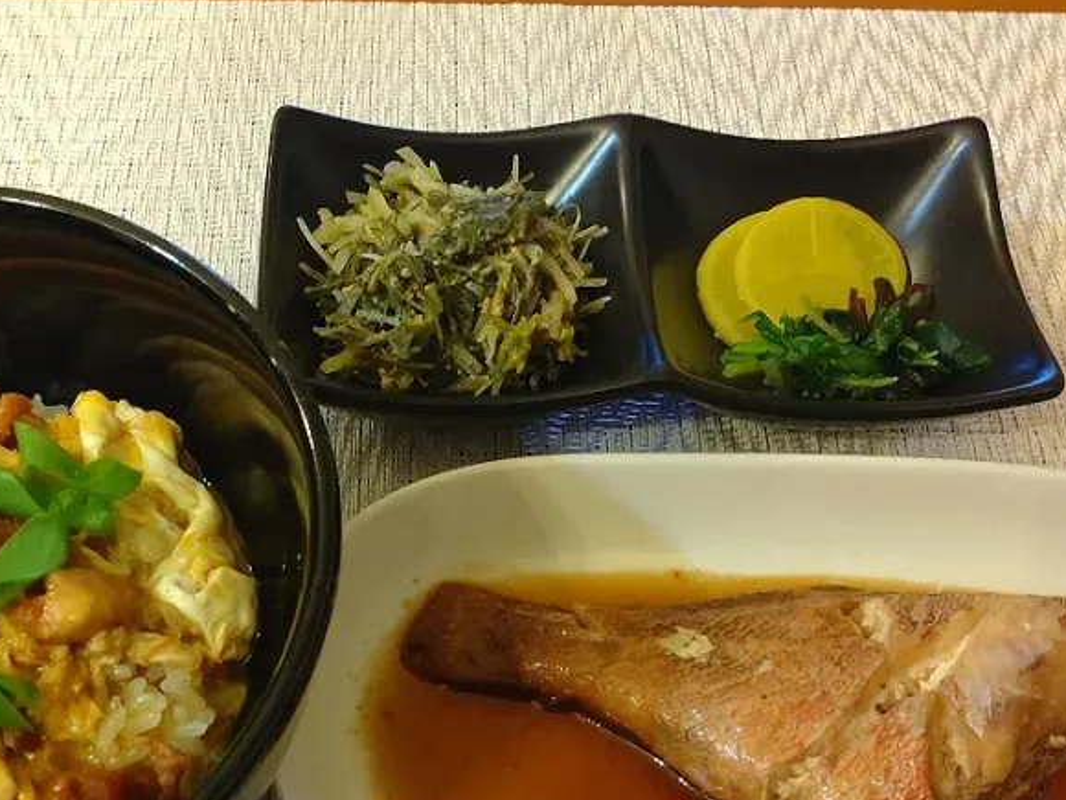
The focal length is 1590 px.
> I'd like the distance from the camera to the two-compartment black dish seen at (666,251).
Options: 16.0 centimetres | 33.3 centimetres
33.3 centimetres
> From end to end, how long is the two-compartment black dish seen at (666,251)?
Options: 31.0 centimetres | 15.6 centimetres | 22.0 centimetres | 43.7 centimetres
15.6 centimetres
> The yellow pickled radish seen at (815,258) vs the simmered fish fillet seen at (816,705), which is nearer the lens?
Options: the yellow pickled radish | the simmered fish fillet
the simmered fish fillet
